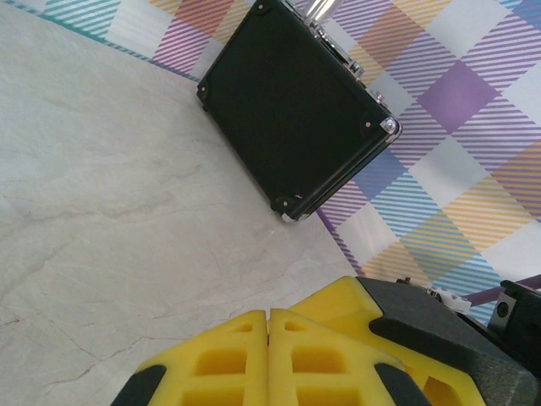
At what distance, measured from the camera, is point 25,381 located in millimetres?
191

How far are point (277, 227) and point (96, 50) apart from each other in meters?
0.376

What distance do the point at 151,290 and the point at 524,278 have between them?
0.514m

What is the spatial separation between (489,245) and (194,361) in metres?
0.570

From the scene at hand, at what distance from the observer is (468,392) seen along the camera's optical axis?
0.076m

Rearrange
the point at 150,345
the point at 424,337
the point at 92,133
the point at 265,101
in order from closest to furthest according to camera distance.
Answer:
the point at 424,337
the point at 150,345
the point at 92,133
the point at 265,101

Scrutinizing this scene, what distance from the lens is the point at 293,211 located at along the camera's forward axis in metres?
0.486

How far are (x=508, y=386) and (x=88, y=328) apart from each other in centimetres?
24.2

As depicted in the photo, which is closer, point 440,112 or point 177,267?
point 177,267

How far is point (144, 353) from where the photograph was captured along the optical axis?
0.245 meters

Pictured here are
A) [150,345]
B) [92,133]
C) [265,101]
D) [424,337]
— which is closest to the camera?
[424,337]

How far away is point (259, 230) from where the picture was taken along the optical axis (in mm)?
457

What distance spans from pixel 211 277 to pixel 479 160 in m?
0.456

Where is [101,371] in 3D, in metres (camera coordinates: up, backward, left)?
(-0.112, -0.219, 0.110)

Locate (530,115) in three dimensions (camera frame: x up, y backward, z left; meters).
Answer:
(0.130, -0.483, -0.389)

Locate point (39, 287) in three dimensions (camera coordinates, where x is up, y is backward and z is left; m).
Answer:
(-0.058, -0.228, 0.157)

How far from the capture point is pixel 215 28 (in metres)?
0.628

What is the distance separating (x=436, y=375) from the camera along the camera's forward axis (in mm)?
79

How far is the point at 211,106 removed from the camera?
0.566 meters

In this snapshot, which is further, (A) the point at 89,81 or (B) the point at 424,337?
(A) the point at 89,81

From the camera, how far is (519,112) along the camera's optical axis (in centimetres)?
49.1

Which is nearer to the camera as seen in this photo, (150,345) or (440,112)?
(150,345)

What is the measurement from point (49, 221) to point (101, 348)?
4.36 inches
